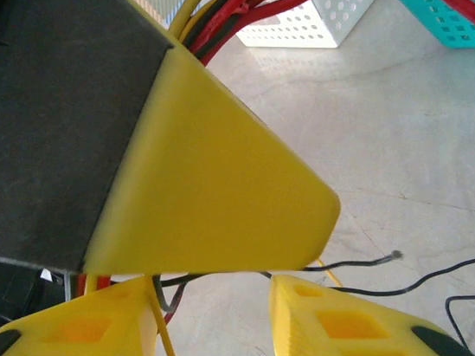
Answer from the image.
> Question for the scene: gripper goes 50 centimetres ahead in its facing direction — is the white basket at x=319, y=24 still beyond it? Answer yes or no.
no
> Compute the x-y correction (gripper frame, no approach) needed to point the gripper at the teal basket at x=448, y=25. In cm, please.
19 centimetres to the right and 5 centimetres up
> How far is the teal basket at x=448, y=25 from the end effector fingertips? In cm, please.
30 centimetres
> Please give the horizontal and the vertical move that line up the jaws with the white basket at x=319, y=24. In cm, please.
13 centimetres to the right and 5 centimetres up
